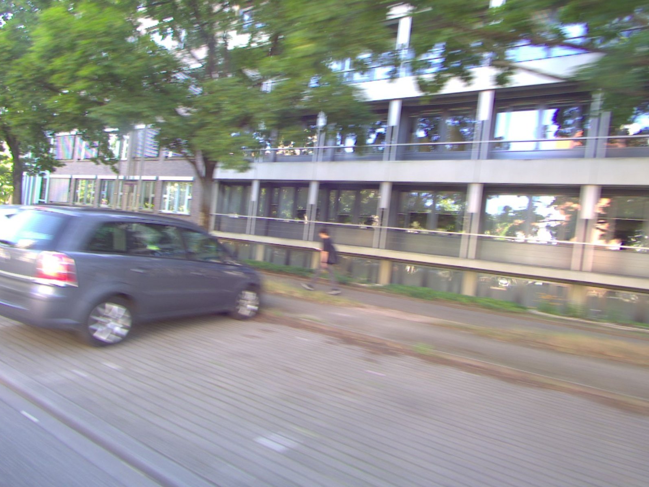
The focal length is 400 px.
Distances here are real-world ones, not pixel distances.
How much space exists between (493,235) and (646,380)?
11591 mm

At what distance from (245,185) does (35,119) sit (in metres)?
14.3

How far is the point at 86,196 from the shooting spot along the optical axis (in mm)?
32023

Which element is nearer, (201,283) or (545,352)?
(201,283)

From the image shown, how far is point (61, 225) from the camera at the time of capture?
4.29 metres

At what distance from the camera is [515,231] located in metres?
16.4

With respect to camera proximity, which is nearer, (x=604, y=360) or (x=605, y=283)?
(x=604, y=360)

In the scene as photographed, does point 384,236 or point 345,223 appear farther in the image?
point 345,223

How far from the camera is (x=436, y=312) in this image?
9.84m

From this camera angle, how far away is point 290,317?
7.40 metres

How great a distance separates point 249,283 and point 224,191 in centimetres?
1860

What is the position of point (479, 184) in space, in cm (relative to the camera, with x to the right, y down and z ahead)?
(606, -222, 1604)

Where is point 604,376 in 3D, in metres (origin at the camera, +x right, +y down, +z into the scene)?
(3.84, 1.76, 5.63)

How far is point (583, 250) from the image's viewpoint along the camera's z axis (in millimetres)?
15156

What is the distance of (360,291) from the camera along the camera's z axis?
12.7 m

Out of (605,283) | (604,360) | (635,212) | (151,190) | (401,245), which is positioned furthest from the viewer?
(151,190)

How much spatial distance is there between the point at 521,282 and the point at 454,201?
13.8ft

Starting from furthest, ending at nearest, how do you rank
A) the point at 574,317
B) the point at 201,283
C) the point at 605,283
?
the point at 605,283 → the point at 574,317 → the point at 201,283

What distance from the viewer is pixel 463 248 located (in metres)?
17.3

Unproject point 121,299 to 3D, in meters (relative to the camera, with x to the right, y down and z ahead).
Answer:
(-2.56, 0.67, 4.92)

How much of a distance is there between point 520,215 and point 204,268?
1424 centimetres

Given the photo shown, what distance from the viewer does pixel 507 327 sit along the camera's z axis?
8.83m

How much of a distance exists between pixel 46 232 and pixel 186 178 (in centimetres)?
2252
